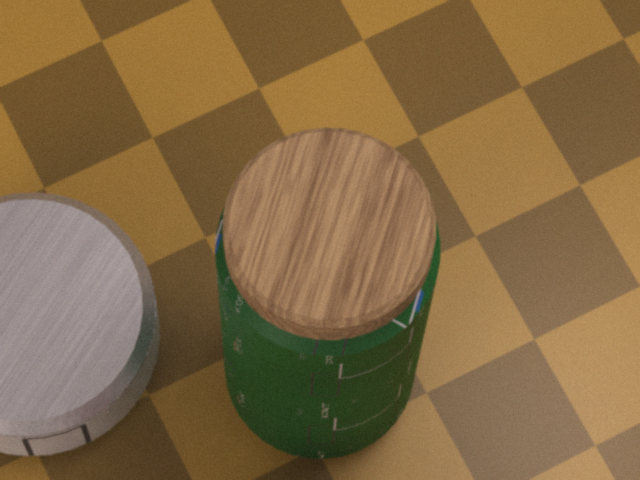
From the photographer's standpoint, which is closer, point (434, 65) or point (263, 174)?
point (263, 174)

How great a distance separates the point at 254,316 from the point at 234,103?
17.9 centimetres

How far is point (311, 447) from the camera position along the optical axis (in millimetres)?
699

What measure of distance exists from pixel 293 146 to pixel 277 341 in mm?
55

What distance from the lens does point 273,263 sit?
586 millimetres

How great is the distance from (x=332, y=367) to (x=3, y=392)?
134 mm

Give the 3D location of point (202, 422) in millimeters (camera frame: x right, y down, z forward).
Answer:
(-40, 62, 723)

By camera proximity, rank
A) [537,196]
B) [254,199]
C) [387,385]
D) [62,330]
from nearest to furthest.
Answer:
[254,199]
[387,385]
[62,330]
[537,196]

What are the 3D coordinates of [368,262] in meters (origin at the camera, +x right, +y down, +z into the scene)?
(0.013, 0.006, 0.587)

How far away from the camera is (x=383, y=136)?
76.0 cm

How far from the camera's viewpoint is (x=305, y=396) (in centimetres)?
64.1

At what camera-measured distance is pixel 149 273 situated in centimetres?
70.8

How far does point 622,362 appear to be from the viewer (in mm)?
733

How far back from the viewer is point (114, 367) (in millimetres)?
693

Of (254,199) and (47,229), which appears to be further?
(47,229)

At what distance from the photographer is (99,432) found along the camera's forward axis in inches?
28.03

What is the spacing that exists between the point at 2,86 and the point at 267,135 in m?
0.097
